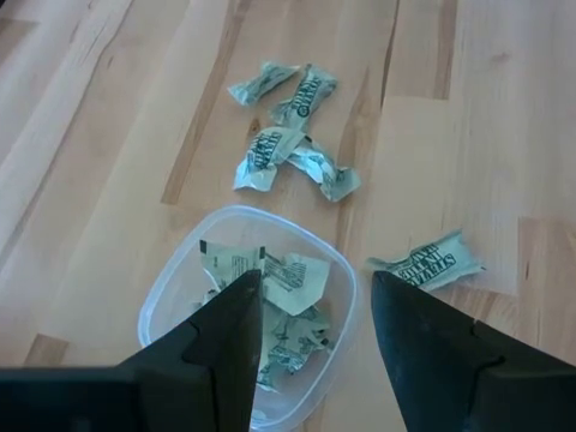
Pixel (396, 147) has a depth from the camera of 255 mm.
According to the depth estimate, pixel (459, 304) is 211 mm from the camera.
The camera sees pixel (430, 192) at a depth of 239 mm.
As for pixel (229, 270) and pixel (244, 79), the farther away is pixel (244, 79).
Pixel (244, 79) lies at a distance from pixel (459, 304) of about 212 mm.
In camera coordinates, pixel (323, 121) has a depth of 268 mm.
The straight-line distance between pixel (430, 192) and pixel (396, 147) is 38 mm.
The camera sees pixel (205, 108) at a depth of 284 mm.
